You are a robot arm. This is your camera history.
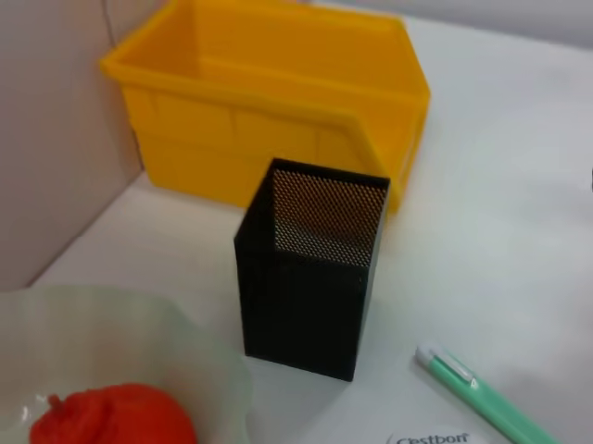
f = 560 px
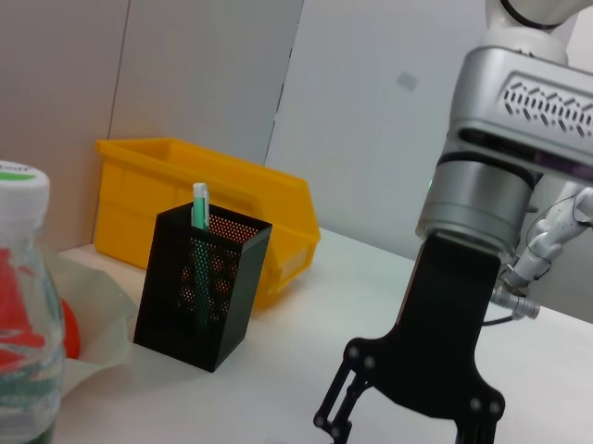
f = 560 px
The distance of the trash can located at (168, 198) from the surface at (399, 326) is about 32.1 cm.
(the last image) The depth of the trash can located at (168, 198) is 56.0 cm.
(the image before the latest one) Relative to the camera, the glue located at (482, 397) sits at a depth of 33.9 cm.
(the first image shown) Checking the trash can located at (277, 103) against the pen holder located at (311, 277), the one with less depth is the pen holder.
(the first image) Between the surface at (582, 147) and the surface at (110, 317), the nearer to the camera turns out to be the surface at (110, 317).
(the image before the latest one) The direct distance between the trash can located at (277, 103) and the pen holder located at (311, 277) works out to 13.1 cm.
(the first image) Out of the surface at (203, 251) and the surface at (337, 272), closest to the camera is the surface at (337, 272).
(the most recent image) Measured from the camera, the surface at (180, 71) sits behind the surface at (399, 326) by 37.1 cm.
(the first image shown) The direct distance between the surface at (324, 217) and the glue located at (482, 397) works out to 14.4 cm.
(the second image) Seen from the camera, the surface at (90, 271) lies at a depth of 43.5 cm.
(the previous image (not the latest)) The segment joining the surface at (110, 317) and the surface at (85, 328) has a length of 1.7 cm.
